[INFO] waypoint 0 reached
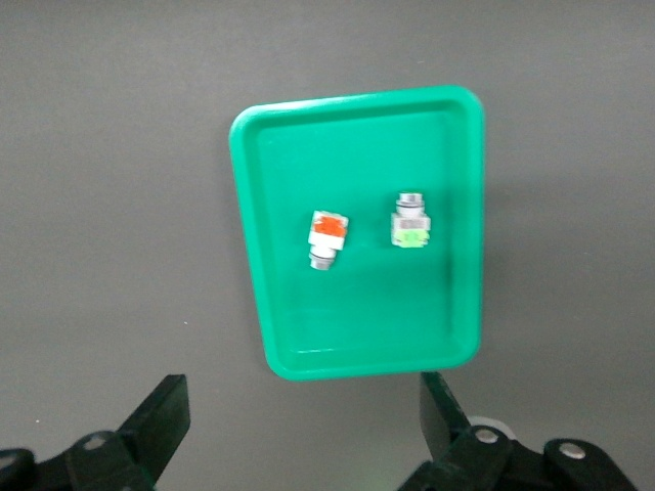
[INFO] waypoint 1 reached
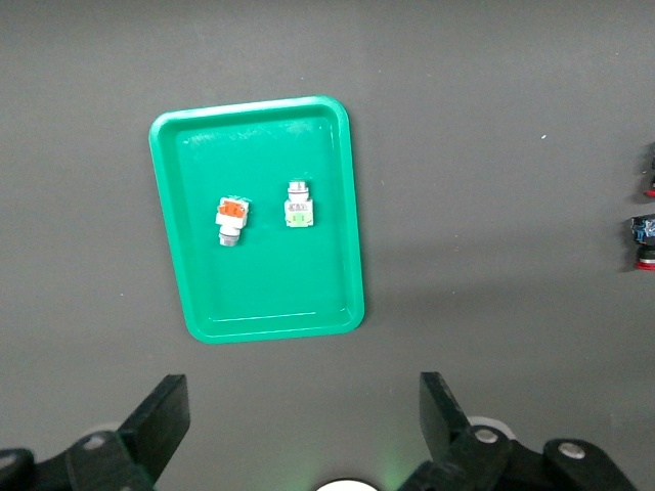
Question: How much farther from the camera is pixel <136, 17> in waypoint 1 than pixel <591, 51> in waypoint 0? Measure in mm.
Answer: 96 mm

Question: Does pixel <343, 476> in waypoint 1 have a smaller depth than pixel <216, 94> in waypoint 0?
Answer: No

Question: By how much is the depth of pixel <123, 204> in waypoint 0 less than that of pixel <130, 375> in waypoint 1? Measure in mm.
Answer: 178 mm

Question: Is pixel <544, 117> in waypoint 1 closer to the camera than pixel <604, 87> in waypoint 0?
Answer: No

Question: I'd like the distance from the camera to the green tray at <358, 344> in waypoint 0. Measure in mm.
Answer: Roughly 516 mm

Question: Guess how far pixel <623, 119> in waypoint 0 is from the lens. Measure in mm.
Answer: Roughly 433 mm

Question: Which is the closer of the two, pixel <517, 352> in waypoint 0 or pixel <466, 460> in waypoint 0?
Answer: Pixel <466, 460> in waypoint 0

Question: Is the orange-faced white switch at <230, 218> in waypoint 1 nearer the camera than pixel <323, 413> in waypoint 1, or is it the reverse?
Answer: The orange-faced white switch at <230, 218> in waypoint 1

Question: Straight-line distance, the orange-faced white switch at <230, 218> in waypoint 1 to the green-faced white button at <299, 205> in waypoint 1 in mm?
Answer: Roughly 97 mm

